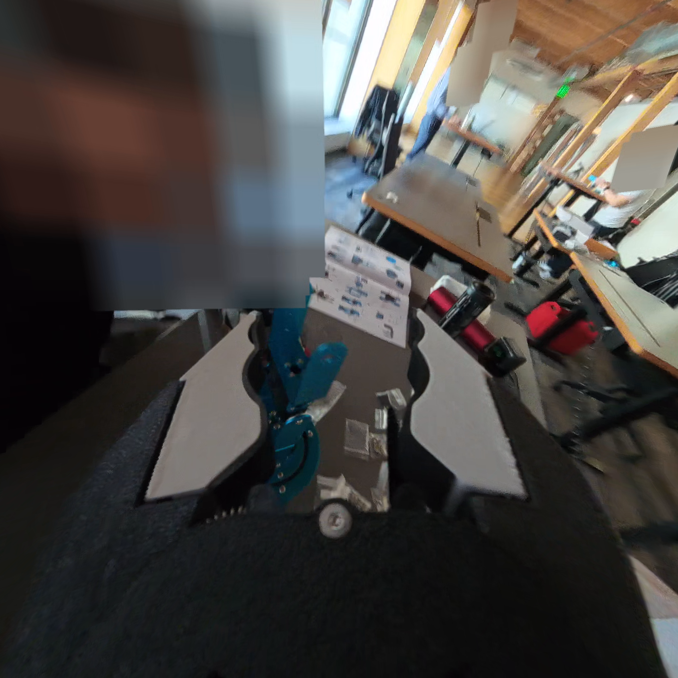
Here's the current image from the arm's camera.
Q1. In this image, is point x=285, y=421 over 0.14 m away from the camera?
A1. yes

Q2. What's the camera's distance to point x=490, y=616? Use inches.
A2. 1.6 in

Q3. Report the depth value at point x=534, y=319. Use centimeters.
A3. 271.2 cm

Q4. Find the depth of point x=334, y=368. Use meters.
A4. 0.172 m

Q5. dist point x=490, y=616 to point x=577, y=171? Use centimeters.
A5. 568.8 cm

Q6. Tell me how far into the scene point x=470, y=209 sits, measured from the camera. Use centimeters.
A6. 177.5 cm

